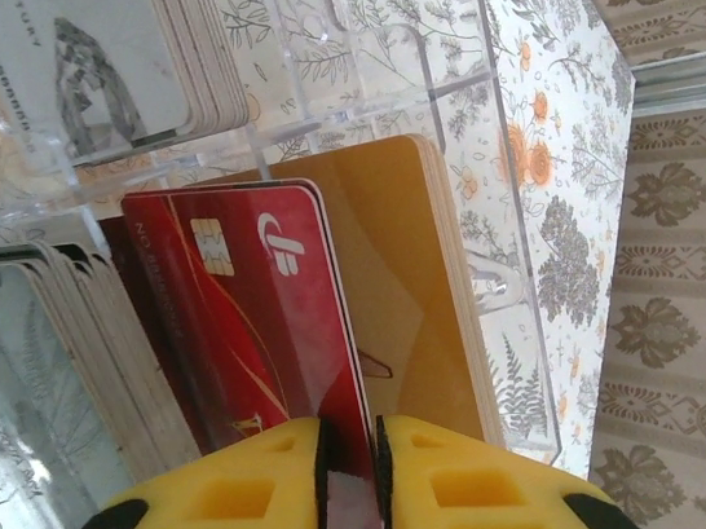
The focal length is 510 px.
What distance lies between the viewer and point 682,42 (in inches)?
18.45

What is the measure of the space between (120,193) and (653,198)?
1.756ft

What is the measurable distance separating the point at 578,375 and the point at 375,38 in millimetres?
317

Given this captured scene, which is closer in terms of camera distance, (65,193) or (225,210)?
(225,210)

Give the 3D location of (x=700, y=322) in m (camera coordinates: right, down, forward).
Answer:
(0.320, 0.053, 0.466)

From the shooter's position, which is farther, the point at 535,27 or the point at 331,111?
the point at 535,27

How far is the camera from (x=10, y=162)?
125mm

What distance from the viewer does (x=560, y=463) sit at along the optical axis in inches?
15.39

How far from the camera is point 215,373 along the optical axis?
0.115 meters

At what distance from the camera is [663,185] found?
20.33 inches

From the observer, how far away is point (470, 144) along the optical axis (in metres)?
0.277

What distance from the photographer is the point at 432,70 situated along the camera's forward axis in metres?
0.250

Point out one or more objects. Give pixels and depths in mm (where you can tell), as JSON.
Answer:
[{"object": "red card", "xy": [251, 314], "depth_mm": 95}, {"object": "clear box", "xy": [499, 260]}]

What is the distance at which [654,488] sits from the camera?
0.458 meters

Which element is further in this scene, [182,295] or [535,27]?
[535,27]

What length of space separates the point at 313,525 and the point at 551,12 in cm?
37.8

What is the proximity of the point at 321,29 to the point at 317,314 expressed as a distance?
153 mm

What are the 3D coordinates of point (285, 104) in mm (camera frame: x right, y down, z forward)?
(-25, -60, 186)
